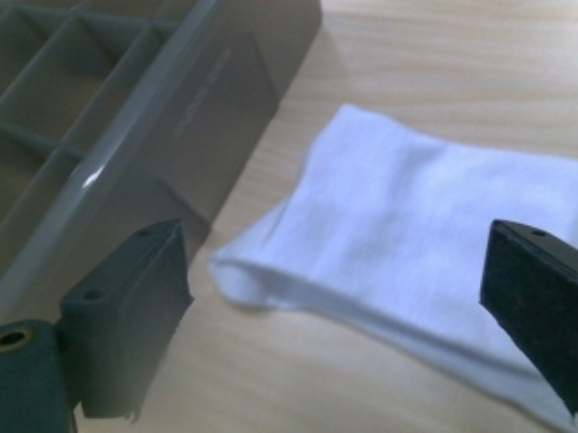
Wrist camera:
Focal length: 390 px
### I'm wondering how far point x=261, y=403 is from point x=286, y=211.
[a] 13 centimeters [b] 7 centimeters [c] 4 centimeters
[b]

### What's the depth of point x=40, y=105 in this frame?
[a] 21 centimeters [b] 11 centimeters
[a]

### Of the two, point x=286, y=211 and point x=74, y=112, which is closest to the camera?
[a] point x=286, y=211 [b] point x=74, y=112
[a]

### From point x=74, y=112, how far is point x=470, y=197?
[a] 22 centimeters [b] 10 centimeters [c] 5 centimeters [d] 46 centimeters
[a]

